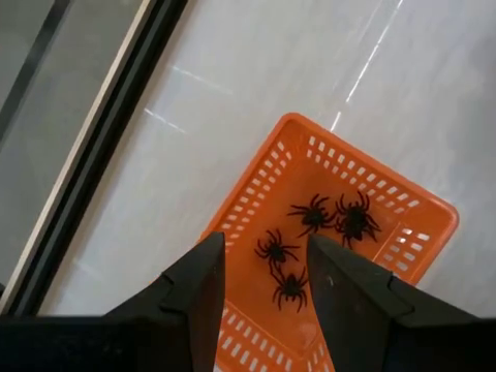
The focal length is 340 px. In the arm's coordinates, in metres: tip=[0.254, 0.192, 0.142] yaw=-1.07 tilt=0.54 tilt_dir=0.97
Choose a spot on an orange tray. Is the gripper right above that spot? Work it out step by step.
Orange tray: pixel (306, 164)
Spot straight below the gripper: (302, 239)
Error right in the image ≈ 0.006 m
Error up in the image ≈ 0.055 m
Image right, in the arm's axes = (cos(yaw), sin(yaw)) = (cos(-1.07), sin(-1.07)) = (0.480, -0.877)
Image up, in the arm's axes = (-sin(yaw), cos(yaw)) = (0.877, 0.480)
Move = error right × image right + error up × image up = 0.006 × (0.480, -0.877) + 0.055 × (0.877, 0.480) = (0.051, 0.021) m
Goal = tip + move = (0.254, 0.192) + (0.051, 0.021) = (0.305, 0.213) m
Length of the move = √(0.051² + 0.021²) = 0.055 m
Lined up (within 0.02 m)? 0.055 ≥ 0.02, so no
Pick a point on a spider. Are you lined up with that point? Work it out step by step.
Spider: pixel (355, 222)
Spot straight below the gripper: (302, 239)
Error right in the image ≈ 0.038 m
Error up in the image ≈ 0.012 m
Image right, in the arm's axes = (cos(yaw), sin(yaw)) = (cos(-1.07), sin(-1.07)) = (0.480, -0.877)
Image up, in the arm's axes = (-sin(yaw), cos(yaw)) = (0.877, 0.480)
Move = error right × image right + error up × image up = 0.038 × (0.480, -0.877) + 0.012 × (0.877, 0.480) = (0.029, -0.028) m
Goal = tip + move = (0.254, 0.192) + (0.029, -0.028) = (0.283, 0.164) m
Length of the move = √(0.029² + (-0.028)²) = 0.040 m
Lined up (within 0.02 m)? 0.040 ≥ 0.02, so no
